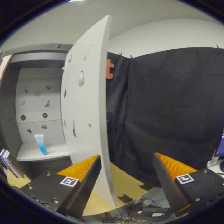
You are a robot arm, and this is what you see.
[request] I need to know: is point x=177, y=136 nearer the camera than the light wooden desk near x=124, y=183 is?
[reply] no
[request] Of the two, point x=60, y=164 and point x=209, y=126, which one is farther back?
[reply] point x=60, y=164
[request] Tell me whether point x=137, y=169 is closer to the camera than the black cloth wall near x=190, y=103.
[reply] no
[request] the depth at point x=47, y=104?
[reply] about 64.7 cm
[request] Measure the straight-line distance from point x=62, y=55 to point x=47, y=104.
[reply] about 40.0 cm
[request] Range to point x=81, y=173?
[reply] about 8.7 cm
